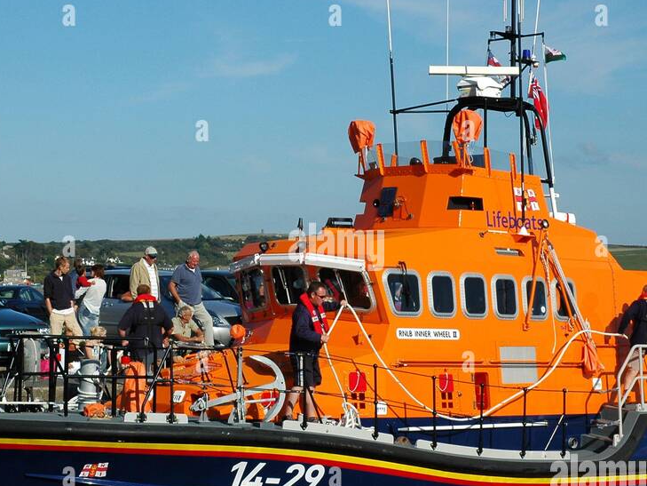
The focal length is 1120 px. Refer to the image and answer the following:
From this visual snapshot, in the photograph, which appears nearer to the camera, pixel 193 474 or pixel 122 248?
pixel 193 474

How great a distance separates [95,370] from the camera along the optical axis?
39.3 ft

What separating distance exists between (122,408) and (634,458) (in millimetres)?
5568

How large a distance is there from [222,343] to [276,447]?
5770mm

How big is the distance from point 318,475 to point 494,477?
6.72ft

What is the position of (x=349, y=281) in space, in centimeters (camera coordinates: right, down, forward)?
(27, 41, 1191)

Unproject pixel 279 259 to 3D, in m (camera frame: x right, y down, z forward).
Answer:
(-0.47, 0.18, 12.03)

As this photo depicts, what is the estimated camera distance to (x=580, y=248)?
13349mm

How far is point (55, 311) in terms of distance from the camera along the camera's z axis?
1527 centimetres

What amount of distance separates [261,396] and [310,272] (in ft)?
4.92

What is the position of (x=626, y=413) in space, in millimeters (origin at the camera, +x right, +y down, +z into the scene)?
(3366, 1894, 12387)

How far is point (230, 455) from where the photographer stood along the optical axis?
33.9ft

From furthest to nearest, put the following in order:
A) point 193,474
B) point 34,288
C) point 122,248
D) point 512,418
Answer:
1. point 122,248
2. point 34,288
3. point 512,418
4. point 193,474

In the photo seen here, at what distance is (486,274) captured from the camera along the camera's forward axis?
12.3 metres

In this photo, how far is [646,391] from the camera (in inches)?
518

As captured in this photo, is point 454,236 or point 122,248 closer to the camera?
point 454,236

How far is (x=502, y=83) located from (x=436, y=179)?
1.91 m

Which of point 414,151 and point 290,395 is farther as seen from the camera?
point 414,151

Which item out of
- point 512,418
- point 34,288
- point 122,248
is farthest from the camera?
point 122,248

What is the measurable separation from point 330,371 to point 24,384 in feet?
14.1

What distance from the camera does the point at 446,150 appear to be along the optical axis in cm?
1305

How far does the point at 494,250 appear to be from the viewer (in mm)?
12486

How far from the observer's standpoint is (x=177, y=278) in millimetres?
15400
